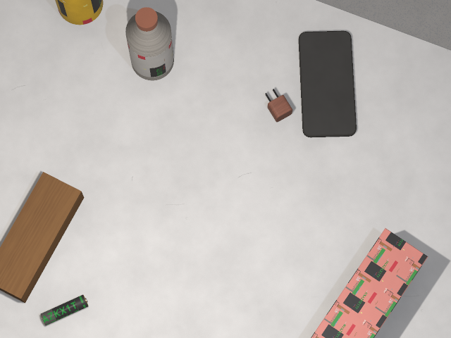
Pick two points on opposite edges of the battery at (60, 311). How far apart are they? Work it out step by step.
Real span: about 6.6 cm
Edge pixels: (42, 320), (86, 300)
Apparent span = sqrt((86 - 42)^2 + (320 - 300)^2) = 48 px
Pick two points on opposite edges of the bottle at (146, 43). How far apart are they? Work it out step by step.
Real span: about 5.9 cm
Edge pixels: (128, 46), (171, 41)
Apparent span = sqrt((171 - 128)^2 + (46 - 41)^2) = 43 px
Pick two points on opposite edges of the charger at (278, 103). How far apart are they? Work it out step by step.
Real span: about 2.7 cm
Edge pixels: (269, 109), (285, 99)
Apparent span = sqrt((285 - 269)^2 + (109 - 99)^2) = 19 px
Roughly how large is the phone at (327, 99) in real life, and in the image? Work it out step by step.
Real span: about 16.3 cm
Edge pixels: (324, 31), (329, 137)
Apparent span = sqrt((329 - 324)^2 + (137 - 31)^2) = 106 px
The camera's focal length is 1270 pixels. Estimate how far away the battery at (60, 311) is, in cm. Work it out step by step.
Distance from the camera = focal length * real span / apparent span = 1270 * 6.6 / 48 = 174.6 cm
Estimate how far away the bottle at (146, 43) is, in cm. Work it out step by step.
Distance from the camera = focal length * real span / apparent span = 1270 * 5.9 / 43 = 174.3 cm
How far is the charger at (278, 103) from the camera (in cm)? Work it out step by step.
Distance from the camera = focal length * real span / apparent span = 1270 * 2.7 / 19 = 180.5 cm
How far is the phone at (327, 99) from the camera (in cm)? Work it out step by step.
Distance from the camera = focal length * real span / apparent span = 1270 * 16.3 / 106 = 195.3 cm
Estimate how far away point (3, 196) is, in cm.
182.2
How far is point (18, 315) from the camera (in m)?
1.78
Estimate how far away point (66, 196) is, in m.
1.78
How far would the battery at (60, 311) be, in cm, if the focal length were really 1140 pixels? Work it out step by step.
Distance from the camera = focal length * real span / apparent span = 1140 * 6.6 / 48 = 156.8 cm
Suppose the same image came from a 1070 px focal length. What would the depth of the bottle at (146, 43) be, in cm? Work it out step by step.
Distance from the camera = focal length * real span / apparent span = 1070 * 5.9 / 43 = 146.8 cm
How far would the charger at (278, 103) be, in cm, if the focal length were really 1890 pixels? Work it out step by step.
Distance from the camera = focal length * real span / apparent span = 1890 * 2.7 / 19 = 268.6 cm
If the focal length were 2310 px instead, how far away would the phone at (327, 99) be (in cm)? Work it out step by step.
Distance from the camera = focal length * real span / apparent span = 2310 * 16.3 / 106 = 355.2 cm
